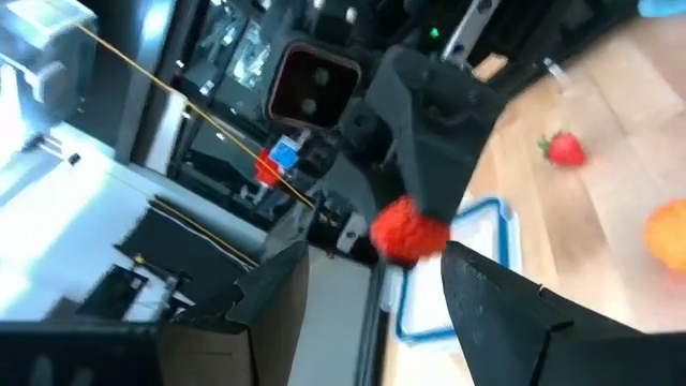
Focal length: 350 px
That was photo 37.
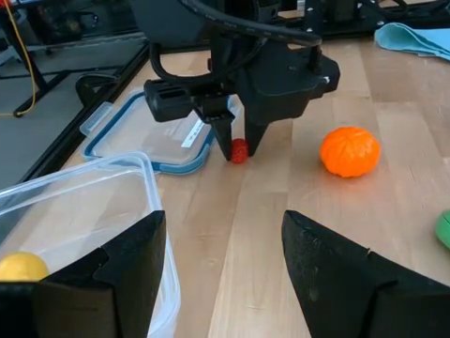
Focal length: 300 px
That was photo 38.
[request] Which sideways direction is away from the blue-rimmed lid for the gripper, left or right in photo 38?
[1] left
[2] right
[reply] [2]
